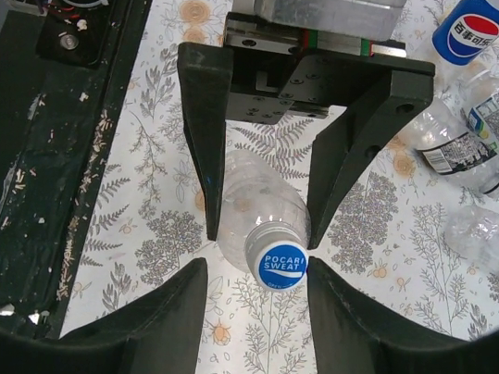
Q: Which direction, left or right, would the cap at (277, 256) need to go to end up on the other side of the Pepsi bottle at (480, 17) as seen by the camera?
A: right
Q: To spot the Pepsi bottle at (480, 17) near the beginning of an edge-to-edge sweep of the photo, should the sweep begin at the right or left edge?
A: right
